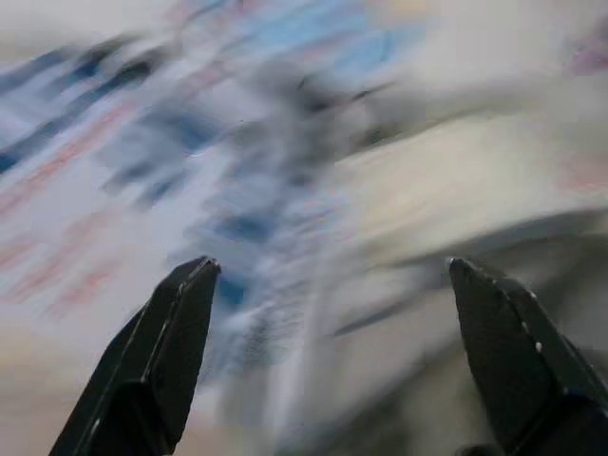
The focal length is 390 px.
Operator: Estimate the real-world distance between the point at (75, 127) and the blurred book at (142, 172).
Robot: 4 centimetres
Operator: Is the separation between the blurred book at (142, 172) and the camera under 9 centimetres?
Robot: no
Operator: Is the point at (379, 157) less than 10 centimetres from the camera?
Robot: no
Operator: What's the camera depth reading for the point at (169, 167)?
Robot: 17 centimetres
